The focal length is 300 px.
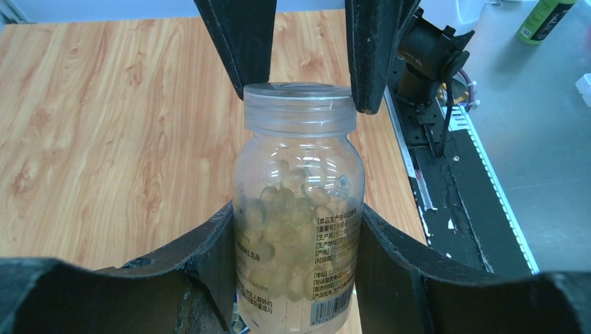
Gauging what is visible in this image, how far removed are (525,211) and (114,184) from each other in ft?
1.89

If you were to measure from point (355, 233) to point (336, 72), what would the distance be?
0.47 m

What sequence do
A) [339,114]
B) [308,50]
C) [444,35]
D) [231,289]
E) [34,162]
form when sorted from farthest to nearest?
[308,50], [34,162], [444,35], [231,289], [339,114]

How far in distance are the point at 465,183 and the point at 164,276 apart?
1.504 ft

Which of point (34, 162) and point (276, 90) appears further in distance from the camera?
point (34, 162)

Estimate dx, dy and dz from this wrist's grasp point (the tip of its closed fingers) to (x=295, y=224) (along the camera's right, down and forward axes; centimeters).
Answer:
(0.0, 0.0, -5.2)

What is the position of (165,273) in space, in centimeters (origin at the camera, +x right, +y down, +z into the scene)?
(-2.6, 2.0, 5.8)

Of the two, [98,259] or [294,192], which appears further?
[98,259]

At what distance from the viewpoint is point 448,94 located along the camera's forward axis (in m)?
0.46

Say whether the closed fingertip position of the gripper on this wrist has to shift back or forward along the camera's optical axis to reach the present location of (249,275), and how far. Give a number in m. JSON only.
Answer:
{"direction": "back", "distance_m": 0.041}

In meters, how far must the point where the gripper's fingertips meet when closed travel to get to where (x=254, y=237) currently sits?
0.05

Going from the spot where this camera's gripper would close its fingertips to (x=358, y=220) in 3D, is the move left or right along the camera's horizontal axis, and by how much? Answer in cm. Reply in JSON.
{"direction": "right", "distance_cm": 2.3}

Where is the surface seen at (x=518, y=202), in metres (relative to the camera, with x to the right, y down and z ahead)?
(0.306, 0.045, 0.419)

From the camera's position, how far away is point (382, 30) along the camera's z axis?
8.2 cm

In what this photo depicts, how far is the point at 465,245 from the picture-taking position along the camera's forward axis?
390 mm

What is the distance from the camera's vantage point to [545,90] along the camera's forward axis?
52.3 cm

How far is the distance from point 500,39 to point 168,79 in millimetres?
637

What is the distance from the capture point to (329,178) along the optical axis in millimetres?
97

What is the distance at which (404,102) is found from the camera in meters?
0.49

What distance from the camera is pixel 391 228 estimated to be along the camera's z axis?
105 mm

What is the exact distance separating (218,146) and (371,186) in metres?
0.24

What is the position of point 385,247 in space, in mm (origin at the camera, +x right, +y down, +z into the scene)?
(25, 23, 89)

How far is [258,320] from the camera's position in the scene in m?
0.11

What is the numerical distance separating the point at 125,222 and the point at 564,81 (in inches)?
29.73

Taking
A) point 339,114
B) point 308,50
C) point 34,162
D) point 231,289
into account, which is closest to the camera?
point 339,114

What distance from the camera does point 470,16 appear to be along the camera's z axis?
1.155 feet

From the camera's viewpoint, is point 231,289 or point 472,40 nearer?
point 231,289
